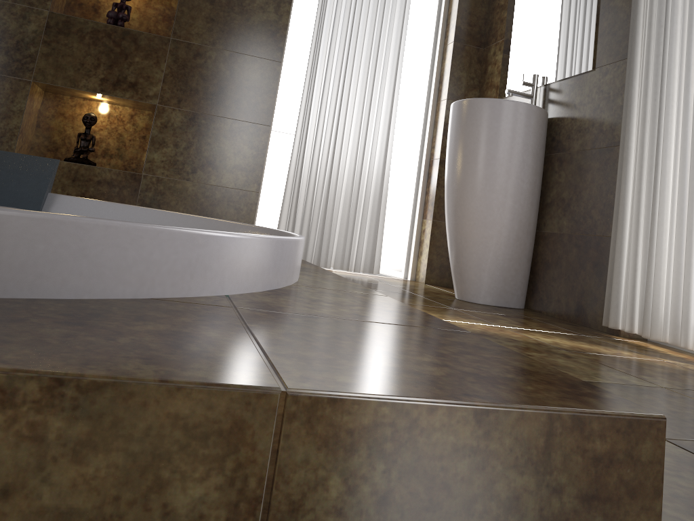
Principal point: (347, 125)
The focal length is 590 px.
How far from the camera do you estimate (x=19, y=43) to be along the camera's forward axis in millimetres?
2832

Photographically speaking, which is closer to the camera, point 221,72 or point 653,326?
point 653,326

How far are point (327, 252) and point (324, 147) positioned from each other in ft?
1.82

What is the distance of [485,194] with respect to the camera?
256cm

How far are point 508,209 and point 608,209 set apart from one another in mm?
410

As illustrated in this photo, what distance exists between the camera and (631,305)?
2021mm

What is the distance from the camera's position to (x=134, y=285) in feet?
2.24

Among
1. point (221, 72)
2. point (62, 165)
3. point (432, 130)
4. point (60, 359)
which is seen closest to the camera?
point (60, 359)

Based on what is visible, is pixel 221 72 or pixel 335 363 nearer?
pixel 335 363

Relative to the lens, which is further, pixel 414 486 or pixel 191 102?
pixel 191 102

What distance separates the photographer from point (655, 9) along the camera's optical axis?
7.29 feet

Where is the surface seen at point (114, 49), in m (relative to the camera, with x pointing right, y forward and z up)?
(-1.17, 2.95, 0.38)

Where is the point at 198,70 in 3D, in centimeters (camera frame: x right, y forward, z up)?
(-78, 306, 29)

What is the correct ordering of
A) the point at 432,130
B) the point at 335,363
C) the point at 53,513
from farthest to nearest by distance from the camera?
1. the point at 432,130
2. the point at 335,363
3. the point at 53,513

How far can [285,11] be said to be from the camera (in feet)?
10.6

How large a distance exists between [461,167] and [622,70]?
78 cm

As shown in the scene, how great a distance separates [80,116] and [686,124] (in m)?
2.82

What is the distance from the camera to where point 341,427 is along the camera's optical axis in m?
0.42

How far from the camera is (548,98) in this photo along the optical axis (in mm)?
2825

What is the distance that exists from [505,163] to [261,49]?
143 centimetres

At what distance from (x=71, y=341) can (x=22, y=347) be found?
41 mm

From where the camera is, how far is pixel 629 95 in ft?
7.35

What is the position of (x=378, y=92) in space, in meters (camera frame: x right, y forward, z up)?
(0.18, 3.32, 0.19)
